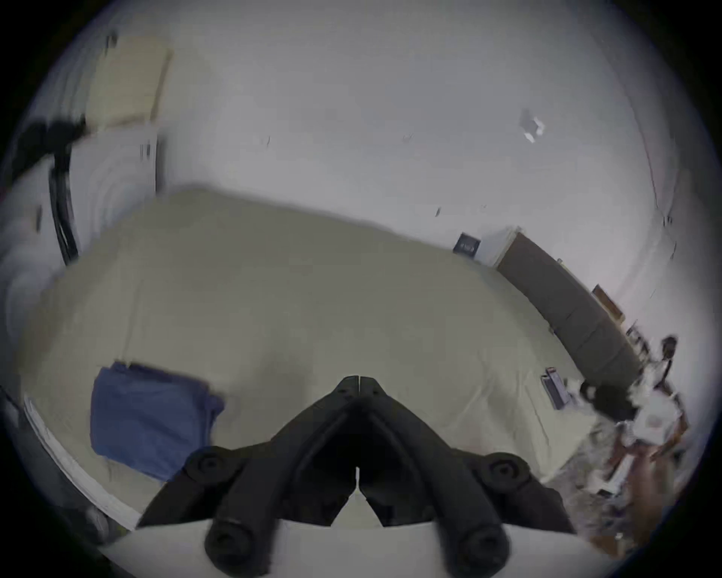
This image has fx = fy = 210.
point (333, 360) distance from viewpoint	39.3cm.
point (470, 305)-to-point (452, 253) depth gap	48.3cm.
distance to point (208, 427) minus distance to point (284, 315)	-22.4cm.
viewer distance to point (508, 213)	113.2cm.
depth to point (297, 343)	39.3cm.
